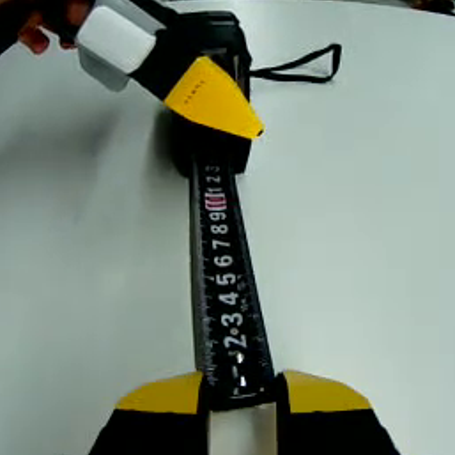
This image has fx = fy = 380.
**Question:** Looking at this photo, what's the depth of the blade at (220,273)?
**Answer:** 15.1 centimetres

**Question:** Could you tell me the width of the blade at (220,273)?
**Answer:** 2.5 centimetres

